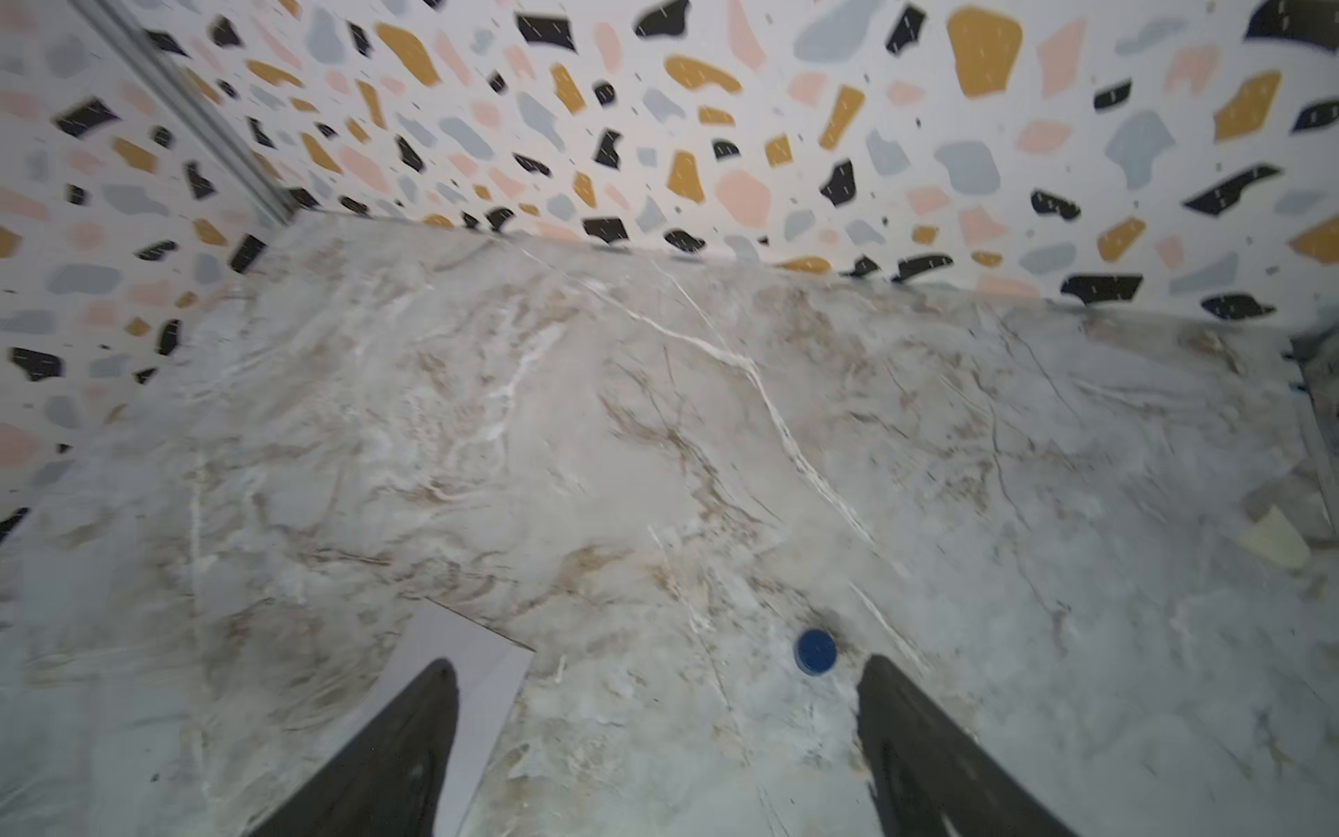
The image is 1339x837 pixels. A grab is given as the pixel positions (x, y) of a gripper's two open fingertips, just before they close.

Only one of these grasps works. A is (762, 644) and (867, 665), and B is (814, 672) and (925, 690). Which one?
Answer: A

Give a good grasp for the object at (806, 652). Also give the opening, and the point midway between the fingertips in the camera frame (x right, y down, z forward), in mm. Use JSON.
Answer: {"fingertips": [[792, 621], [835, 688]], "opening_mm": 46, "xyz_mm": [105, 154, 322]}

